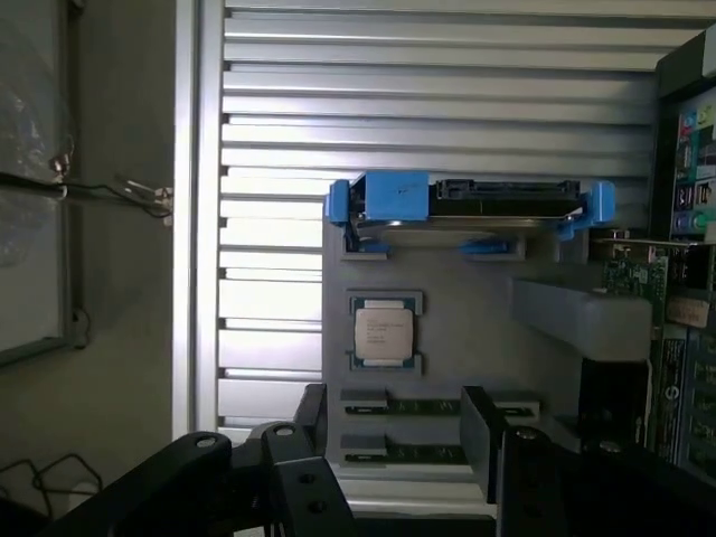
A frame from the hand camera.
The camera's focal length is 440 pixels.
Looking through the camera, the cpu located at (384, 333) is about 323 millimeters away.
The range from the camera to pixel (515, 350) is 333 millimeters.
Pixel (77, 26) lies at roughly 1135 millimeters from the camera.
Pixel (429, 75) lies at roughly 334 millimeters from the camera.
